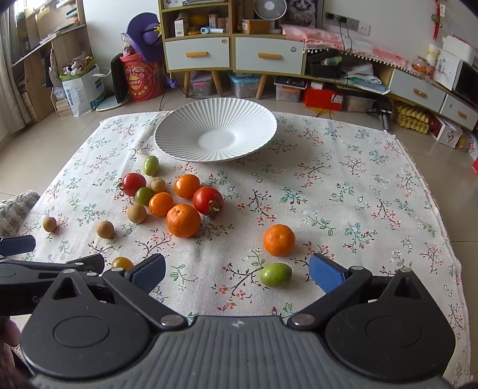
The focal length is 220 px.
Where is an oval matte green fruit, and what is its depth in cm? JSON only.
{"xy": [276, 274], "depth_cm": 22.1}
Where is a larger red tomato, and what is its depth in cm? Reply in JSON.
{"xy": [133, 181], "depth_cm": 29.9}
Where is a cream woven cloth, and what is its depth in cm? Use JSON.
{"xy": [351, 193], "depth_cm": 31.0}
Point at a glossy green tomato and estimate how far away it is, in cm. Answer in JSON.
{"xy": [143, 195], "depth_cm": 29.3}
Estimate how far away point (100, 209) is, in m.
0.301
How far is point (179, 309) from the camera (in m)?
0.212
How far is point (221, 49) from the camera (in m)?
0.963
